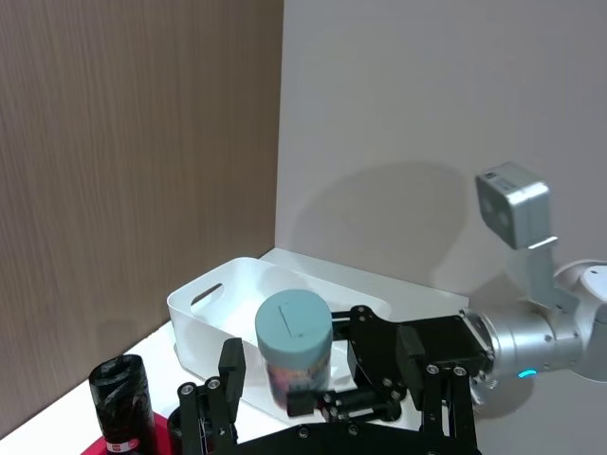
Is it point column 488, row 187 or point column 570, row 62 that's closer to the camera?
point column 488, row 187

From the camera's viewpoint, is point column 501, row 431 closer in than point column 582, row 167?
no

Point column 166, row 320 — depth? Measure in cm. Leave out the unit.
67.6

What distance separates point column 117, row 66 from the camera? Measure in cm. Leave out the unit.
48.7

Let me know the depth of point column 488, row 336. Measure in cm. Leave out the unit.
27.3

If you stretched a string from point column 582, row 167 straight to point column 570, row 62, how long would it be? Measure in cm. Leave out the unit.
18.1

